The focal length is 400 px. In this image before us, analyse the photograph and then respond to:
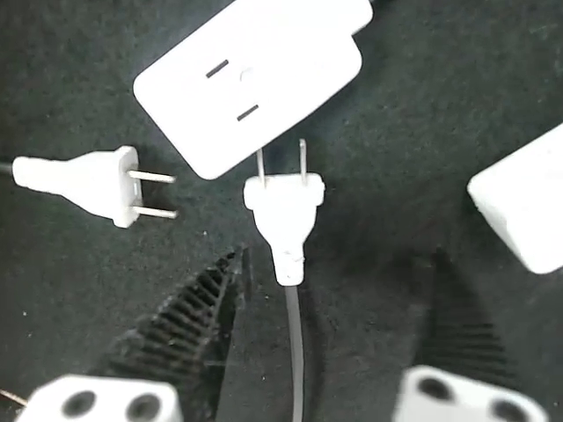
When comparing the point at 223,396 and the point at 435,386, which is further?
the point at 223,396

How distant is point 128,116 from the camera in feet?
0.41

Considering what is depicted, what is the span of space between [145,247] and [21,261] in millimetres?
51

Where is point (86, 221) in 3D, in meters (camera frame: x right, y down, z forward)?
(-0.068, 0.006, 0.144)

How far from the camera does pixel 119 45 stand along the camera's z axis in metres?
0.11

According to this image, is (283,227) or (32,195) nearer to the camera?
(283,227)

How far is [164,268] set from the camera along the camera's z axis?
153 millimetres

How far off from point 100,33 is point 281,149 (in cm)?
6.1

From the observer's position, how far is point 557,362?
16.5cm

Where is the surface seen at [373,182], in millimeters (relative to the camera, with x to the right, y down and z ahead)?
(31, -7, 130)

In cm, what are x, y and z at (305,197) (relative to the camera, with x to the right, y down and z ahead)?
(0.9, -0.2, 11.7)

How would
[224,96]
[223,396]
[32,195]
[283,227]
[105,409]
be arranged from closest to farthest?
[105,409] < [224,96] < [283,227] < [32,195] < [223,396]

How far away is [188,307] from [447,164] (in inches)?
3.48

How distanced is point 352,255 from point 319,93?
0.07 meters

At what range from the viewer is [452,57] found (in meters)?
0.11

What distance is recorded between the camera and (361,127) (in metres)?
0.12

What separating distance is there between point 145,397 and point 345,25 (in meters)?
0.09

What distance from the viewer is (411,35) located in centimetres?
10.8

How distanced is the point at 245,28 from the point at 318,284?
0.312ft

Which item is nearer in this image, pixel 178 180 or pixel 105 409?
pixel 105 409

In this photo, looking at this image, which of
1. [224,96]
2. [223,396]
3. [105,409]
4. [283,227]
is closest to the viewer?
[105,409]

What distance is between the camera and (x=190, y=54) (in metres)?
0.10

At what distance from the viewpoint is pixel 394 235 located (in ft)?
0.46
